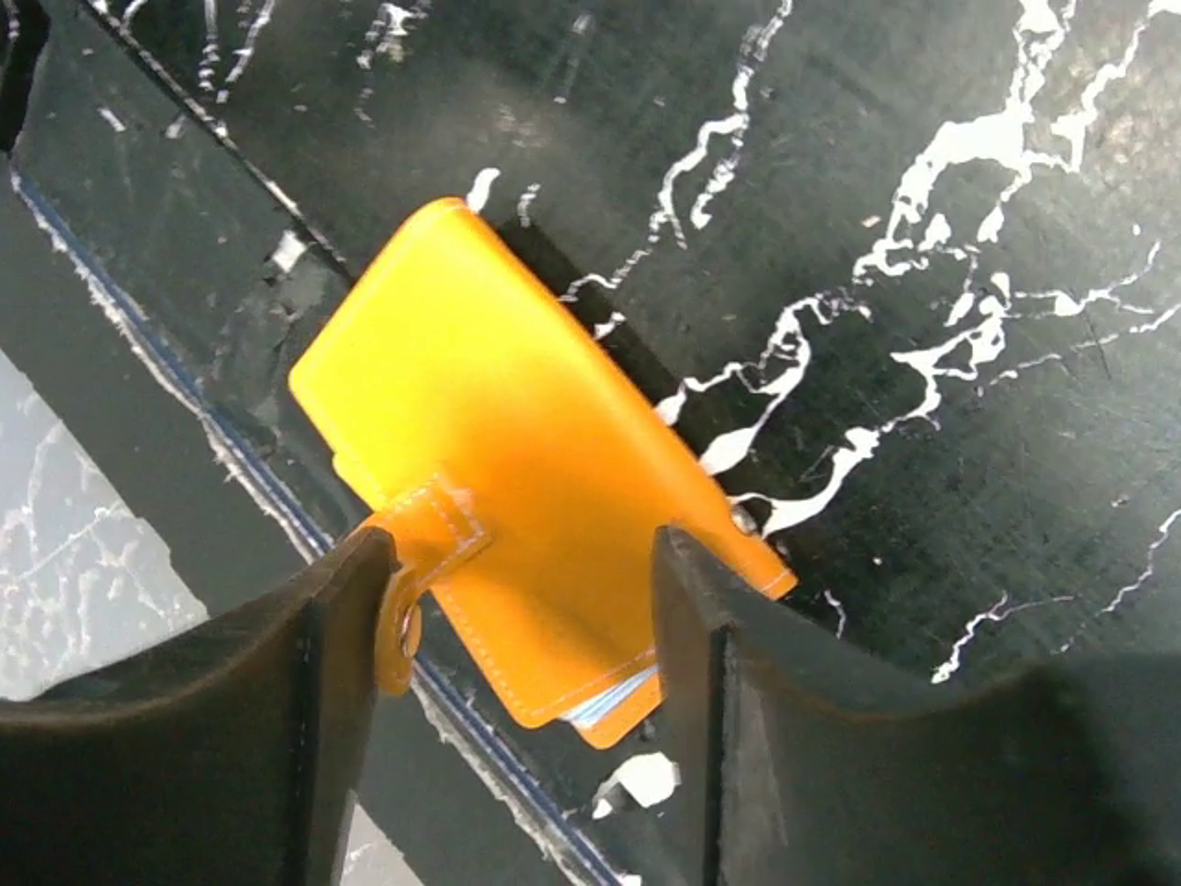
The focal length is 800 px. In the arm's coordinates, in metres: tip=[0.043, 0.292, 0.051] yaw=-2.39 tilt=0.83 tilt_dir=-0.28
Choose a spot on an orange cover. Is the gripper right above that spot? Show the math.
Orange cover: at (458, 383)
Spot straight below the gripper: (568, 520)
Gap right in the picture: about -0.025 m
Gap up in the picture: about 0.027 m
Picture right, in the arm's axes = (cos(yaw), sin(yaw)) = (cos(-2.39), sin(-2.39)) = (-0.731, -0.683)
Picture up, in the arm's axes = (-sin(yaw), cos(yaw)) = (0.683, -0.731)
Move = gap right * picture right + gap up * picture up = -0.025 * (-0.731, -0.683) + 0.027 * (0.683, -0.731) = (0.037, -0.003) m
Goal = tip + move = (0.043, 0.292) + (0.037, -0.003) = (0.080, 0.289) m
Length of the move = sqrt(0.037^2 + (-0.003)^2) = 0.037 m
Lined up (within 0.02 m)? 0.037 >= 0.02, so no
